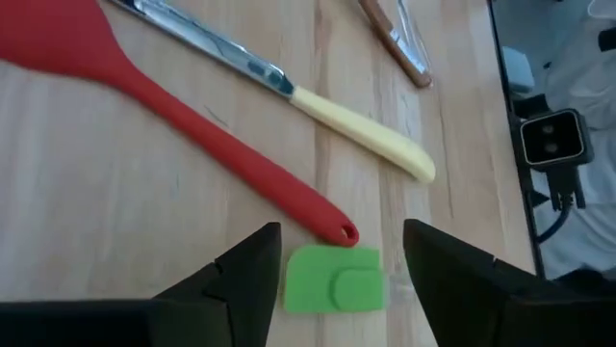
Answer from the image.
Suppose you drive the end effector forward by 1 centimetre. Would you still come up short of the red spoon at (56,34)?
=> Yes.
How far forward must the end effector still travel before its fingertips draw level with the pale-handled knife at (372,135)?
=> Roughly 7.8 centimetres ahead of the tips.
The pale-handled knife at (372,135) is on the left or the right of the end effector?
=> From what I can see, right.
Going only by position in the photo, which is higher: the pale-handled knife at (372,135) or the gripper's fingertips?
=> The pale-handled knife at (372,135) is higher in the photo.
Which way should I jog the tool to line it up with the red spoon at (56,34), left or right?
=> Left for the red spoon at (56,34).
